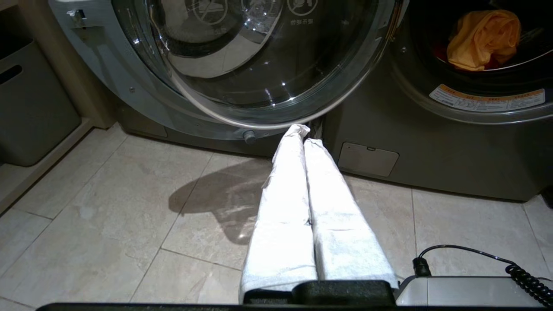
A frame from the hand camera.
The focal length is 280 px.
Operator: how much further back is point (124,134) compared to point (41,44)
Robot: Estimated 263 millimetres.
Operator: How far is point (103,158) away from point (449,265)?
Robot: About 1201 millimetres apart.
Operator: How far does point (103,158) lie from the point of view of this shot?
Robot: It's roughly 1055 millimetres from the lens.
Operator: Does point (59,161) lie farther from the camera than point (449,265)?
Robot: yep
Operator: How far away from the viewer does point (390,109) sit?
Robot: Point (390,109) sits about 746 millimetres away.
